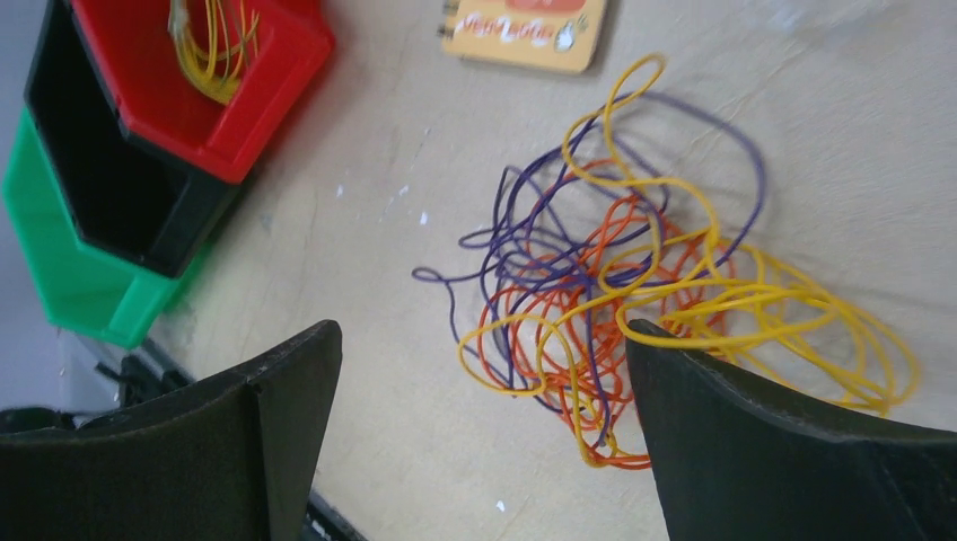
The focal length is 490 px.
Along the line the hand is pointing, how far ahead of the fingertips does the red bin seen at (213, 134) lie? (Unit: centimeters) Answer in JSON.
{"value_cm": 17.3}
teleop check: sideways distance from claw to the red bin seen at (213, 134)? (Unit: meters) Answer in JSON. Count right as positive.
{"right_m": -0.166}
